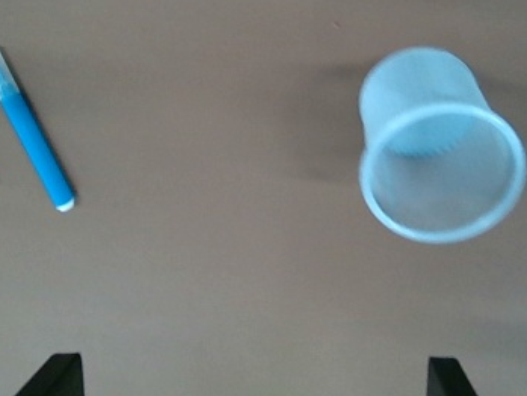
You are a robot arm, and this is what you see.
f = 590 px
Q: What is the up/down distance the TCP must travel in the tool frame to align with the blue marker at x=17, y=109? Reply in plain English.
A: In the gripper's frame, the blue marker at x=17, y=109 sits relative to its pointing line, up or down, at 6 centimetres up.
Q: Left or right of the gripper: the blue marker at x=17, y=109? Reply in plain English.
A: To center on the blue marker at x=17, y=109, the arm must translate left.
Q: How far does the hand need to go straight ahead to be even with the blue marker at x=17, y=109? Reply in plain English.
A: To be level with the blue marker at x=17, y=109, the gripper must still advance 26 centimetres.
